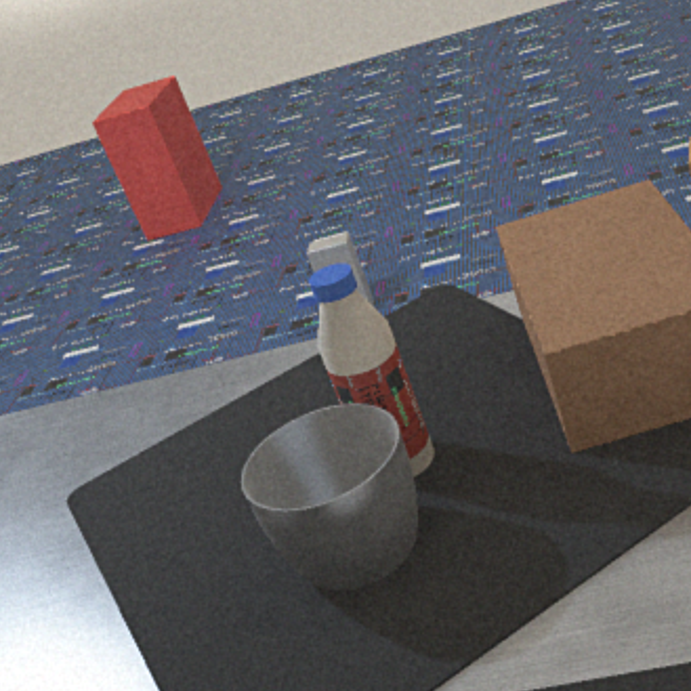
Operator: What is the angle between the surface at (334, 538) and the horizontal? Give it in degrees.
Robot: 86
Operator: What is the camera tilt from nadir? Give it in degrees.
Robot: 62
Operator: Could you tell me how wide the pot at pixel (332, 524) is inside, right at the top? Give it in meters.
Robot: 0.102
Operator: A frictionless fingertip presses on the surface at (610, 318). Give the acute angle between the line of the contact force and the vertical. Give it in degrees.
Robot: 0
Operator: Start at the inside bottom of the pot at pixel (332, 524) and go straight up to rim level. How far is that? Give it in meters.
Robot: 0.076
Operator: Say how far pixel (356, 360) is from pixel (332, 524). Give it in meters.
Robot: 0.121
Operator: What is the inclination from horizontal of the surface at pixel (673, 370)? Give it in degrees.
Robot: 90
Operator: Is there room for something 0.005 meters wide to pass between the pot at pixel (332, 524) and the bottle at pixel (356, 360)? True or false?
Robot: true
